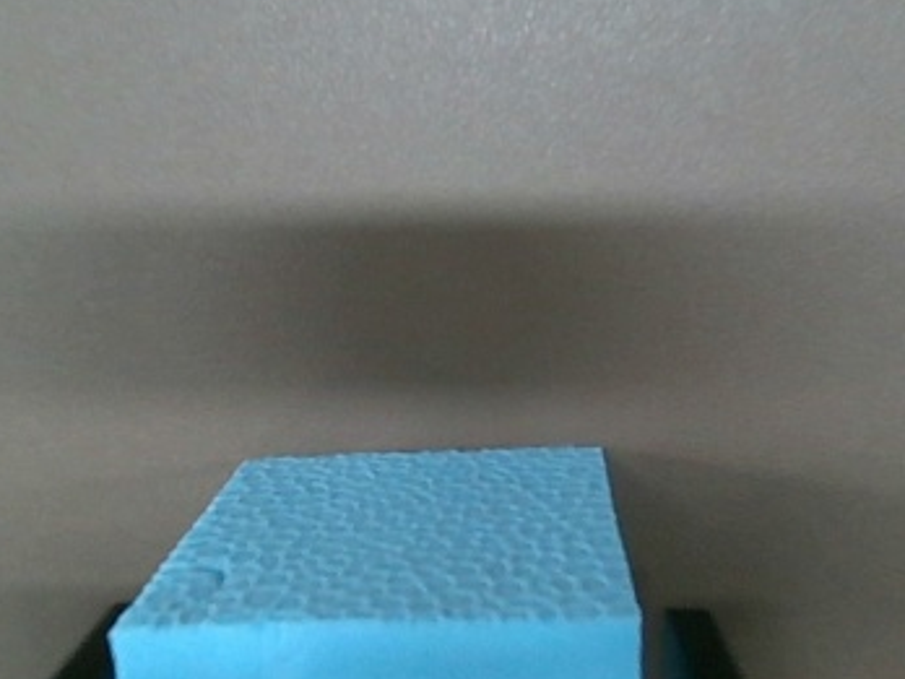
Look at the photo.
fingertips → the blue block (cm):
5.7
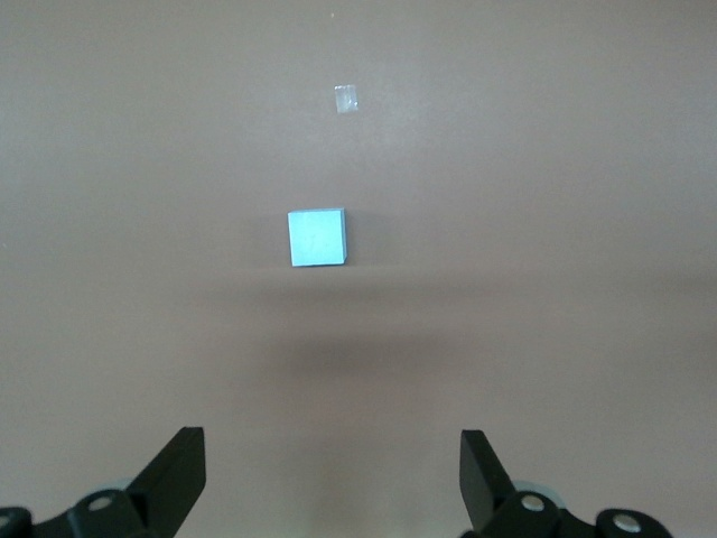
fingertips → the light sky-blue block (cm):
35.0
